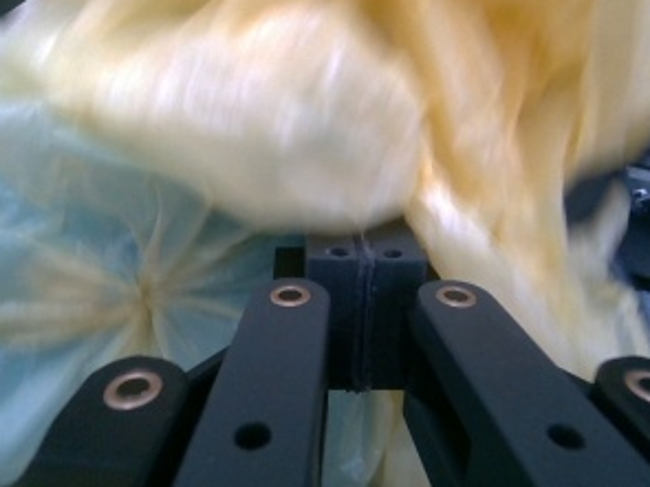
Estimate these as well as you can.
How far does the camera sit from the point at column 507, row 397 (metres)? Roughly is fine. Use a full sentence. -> The point at column 507, row 397 has a depth from the camera of 0.06 m.
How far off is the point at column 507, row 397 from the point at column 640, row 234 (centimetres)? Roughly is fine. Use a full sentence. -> The real-world distance between the point at column 640, row 234 and the point at column 507, row 397 is approximately 53 cm.
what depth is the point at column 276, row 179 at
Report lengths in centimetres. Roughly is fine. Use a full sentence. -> The range from the camera to the point at column 276, row 179 is 10 cm.
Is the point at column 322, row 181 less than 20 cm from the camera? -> Yes.
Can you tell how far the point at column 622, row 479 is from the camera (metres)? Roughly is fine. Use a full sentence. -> From the viewpoint of this photo, the point at column 622, row 479 is 0.05 m away.
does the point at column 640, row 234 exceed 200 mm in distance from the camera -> Yes.
